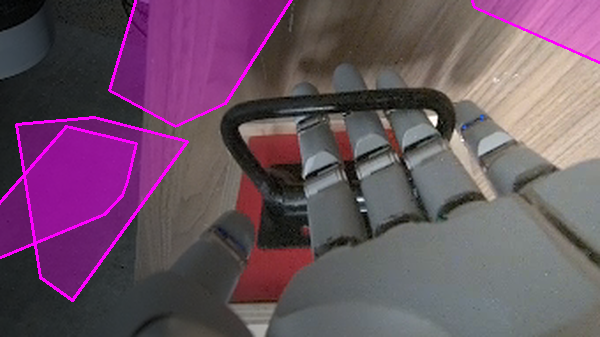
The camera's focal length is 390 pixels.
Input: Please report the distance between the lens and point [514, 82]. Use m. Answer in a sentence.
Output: Point [514, 82] lies at roughly 0.195 m from the camera.
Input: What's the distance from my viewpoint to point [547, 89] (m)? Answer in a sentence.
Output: Relative to the camera, point [547, 89] sits at a depth of 0.196 m.
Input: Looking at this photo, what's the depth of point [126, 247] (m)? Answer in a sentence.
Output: The image puts point [126, 247] at a depth of 0.995 m.
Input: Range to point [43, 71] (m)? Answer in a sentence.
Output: Relative to the camera, point [43, 71] sits at a depth of 1.124 m.
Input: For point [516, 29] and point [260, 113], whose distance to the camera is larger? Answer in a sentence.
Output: Of point [516, 29] and point [260, 113], the more distant from the viewpoint is point [516, 29].
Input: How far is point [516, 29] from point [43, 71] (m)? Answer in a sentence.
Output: As the crow flies, point [516, 29] to point [43, 71] is 1.241 m.
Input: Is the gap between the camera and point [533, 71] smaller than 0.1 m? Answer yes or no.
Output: no
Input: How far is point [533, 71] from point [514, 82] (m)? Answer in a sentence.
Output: Point [514, 82] lies at a distance from point [533, 71] of about 0.011 m.
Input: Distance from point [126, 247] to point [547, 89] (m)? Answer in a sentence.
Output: Point [126, 247] lies at a distance from point [547, 89] of about 0.980 m.
